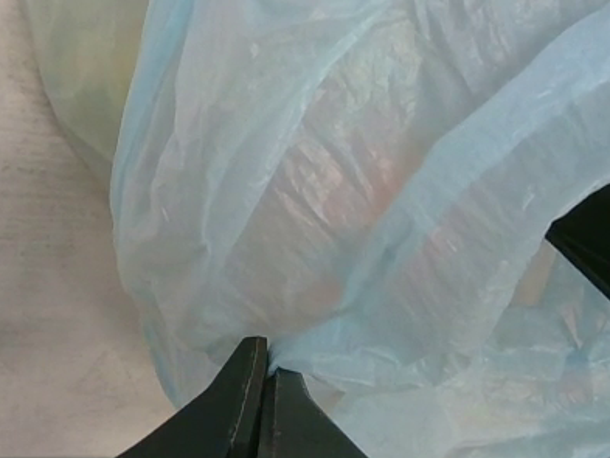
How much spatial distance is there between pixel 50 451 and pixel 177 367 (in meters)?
0.081

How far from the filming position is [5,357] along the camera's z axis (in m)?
0.192

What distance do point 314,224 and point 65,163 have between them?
0.088m

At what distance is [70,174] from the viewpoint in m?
0.198

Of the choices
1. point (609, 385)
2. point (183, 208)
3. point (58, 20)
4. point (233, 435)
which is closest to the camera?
point (233, 435)

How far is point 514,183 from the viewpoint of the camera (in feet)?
0.594

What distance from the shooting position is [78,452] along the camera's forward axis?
21.3 centimetres

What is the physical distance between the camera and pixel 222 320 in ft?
0.504

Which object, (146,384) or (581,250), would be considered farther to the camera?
(146,384)

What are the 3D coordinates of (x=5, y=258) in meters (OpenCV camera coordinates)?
(-0.094, 0.009, 0.188)

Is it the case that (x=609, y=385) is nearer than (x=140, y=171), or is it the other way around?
(x=140, y=171)

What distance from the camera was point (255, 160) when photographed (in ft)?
0.544

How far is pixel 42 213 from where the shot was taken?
0.194 m

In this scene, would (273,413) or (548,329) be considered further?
(548,329)

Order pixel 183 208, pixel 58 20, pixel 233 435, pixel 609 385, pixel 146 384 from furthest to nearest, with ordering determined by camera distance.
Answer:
pixel 609 385 → pixel 146 384 → pixel 58 20 → pixel 183 208 → pixel 233 435

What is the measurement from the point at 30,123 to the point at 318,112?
0.089 metres

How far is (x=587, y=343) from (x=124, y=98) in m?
0.233

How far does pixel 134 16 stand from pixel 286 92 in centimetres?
6.3

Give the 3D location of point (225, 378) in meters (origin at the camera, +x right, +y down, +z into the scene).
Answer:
(-0.015, 0.028, 0.113)

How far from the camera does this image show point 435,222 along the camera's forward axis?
0.176 meters

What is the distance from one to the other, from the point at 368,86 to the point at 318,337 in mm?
78

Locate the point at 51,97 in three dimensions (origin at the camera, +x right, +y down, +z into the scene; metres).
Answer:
(-0.078, -0.041, 0.191)

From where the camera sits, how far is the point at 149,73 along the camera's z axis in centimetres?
17.8
